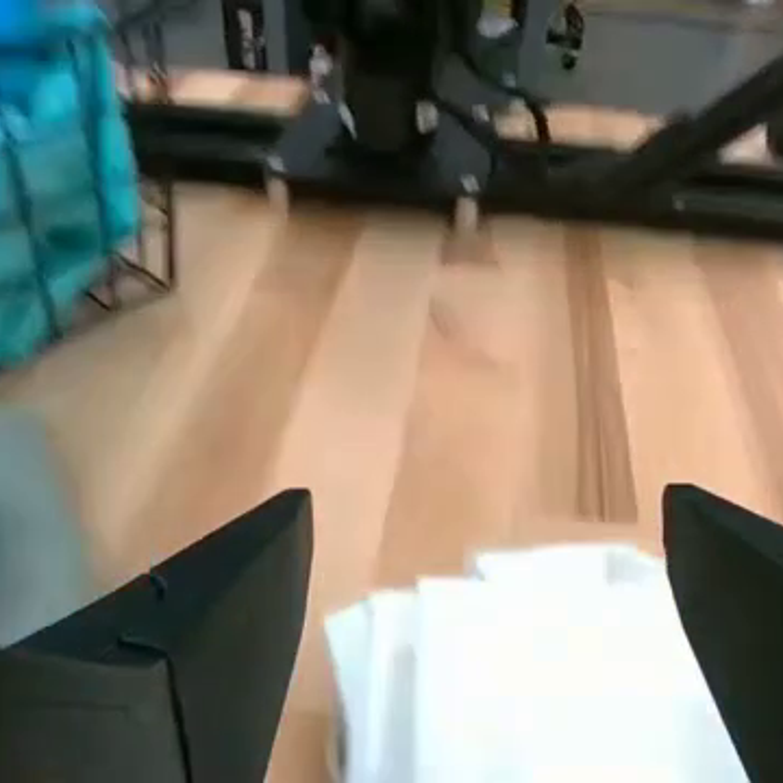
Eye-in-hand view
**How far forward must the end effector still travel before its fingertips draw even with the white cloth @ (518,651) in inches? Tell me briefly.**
I'd say 2.5 inches.

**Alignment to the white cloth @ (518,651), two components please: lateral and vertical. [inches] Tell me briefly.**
Move the gripper 0.5 inches right and 3.1 inches down.

